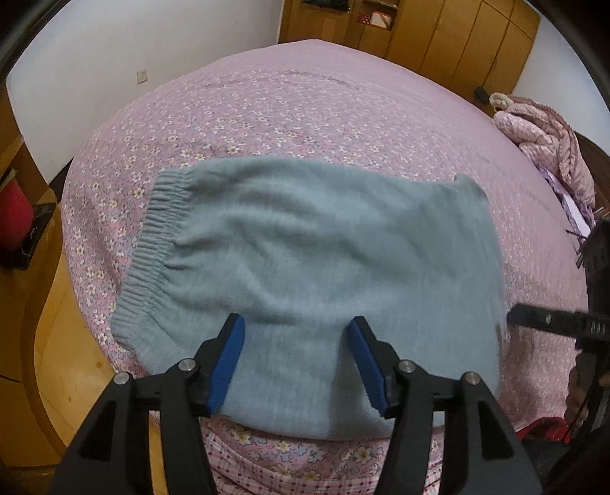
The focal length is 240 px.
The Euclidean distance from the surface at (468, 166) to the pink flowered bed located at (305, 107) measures 0.291 m.
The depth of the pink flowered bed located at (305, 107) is 0.286 m.
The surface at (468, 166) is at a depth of 0.305 m.
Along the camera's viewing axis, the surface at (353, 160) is 0.233 m out.
